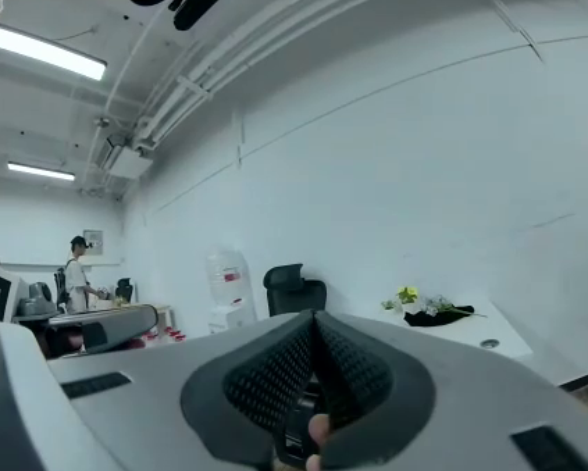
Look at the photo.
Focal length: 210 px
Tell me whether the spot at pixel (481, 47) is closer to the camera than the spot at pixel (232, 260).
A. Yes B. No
A.
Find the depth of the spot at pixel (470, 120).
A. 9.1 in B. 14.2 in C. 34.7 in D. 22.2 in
C.
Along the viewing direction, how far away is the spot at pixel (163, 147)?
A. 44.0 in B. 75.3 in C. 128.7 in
C.
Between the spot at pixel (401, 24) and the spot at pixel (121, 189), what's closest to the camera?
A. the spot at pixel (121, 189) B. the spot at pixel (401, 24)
B.
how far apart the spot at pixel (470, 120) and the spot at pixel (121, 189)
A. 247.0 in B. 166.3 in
A.
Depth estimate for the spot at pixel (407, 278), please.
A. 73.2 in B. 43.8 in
B.
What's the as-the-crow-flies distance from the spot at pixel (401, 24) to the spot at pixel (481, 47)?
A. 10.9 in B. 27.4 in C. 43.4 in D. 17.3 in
B.
